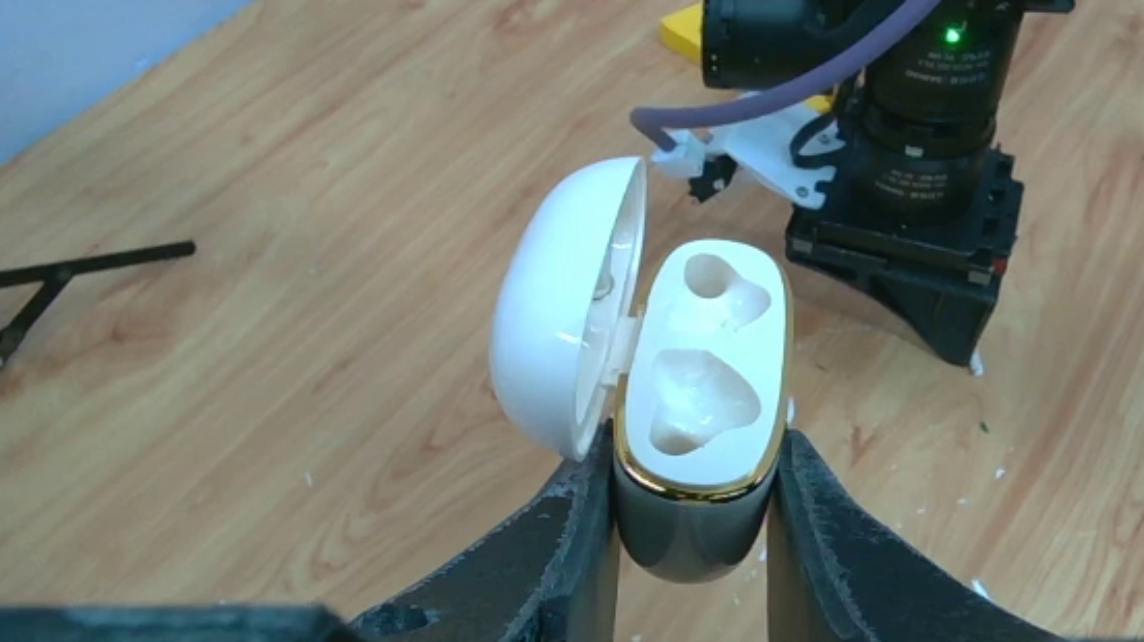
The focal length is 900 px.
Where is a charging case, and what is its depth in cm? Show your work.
Location: (674, 363)
Opposite edges: (509, 263), (774, 462)
Size in the image = √((774 − 509)² + (462 − 263)²) = 331 px
Physical size ≈ 4.2 cm
Distance = focal length × physical size / size in the image = 900 × 4.2 / 331 = 11.4 cm
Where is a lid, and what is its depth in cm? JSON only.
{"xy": [564, 326], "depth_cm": 10.5}
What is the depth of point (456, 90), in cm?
56.9
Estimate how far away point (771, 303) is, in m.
0.13
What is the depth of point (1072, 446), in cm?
45.4
